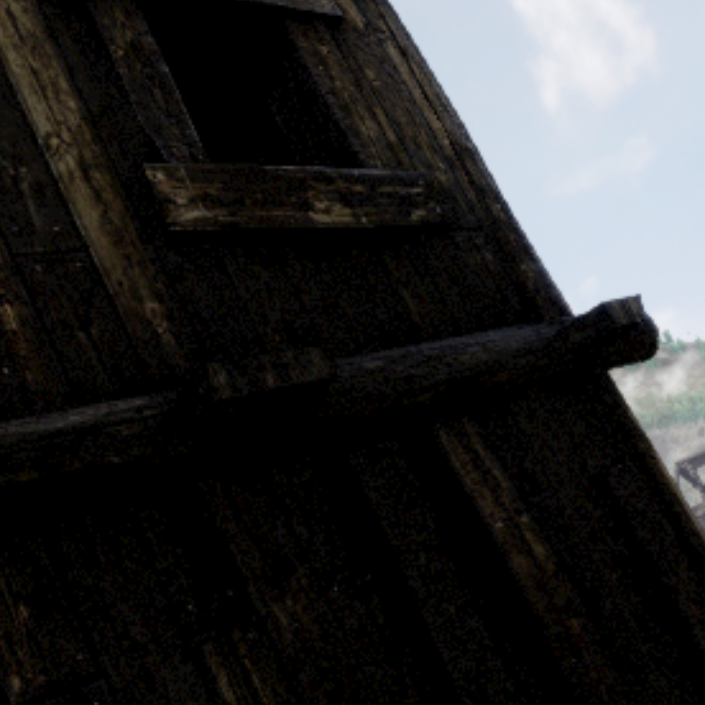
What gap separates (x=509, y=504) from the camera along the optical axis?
3.20 metres

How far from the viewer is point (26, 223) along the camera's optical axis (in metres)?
3.12

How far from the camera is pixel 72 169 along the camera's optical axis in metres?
3.31

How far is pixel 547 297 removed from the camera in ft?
13.2

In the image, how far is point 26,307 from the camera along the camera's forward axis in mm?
2940

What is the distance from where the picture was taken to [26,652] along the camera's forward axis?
2.33 meters

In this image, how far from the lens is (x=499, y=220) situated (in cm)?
419

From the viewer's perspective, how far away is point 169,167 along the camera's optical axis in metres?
3.39

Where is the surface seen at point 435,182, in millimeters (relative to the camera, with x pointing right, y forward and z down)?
(441, 4160, -825)

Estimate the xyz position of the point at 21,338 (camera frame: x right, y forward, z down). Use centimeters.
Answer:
(-103, 287, -2)

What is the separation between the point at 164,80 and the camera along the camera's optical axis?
3.69m

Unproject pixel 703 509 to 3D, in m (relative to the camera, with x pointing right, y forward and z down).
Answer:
(20.87, 45.04, 9.31)
